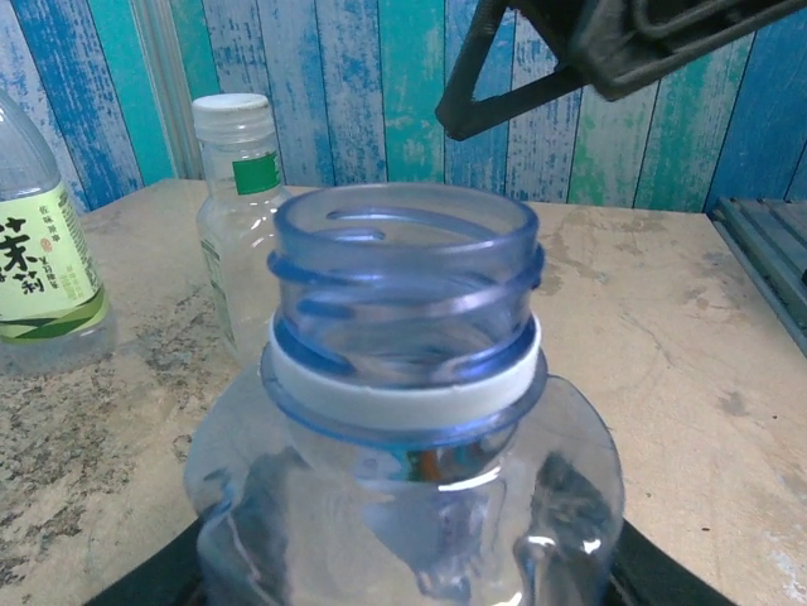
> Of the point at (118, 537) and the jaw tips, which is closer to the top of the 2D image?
the jaw tips
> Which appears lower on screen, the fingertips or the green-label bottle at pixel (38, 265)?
the fingertips
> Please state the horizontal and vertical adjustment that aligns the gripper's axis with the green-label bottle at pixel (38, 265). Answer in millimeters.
left: 217, down: 37
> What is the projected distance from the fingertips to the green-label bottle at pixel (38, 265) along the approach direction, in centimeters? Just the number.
19.3
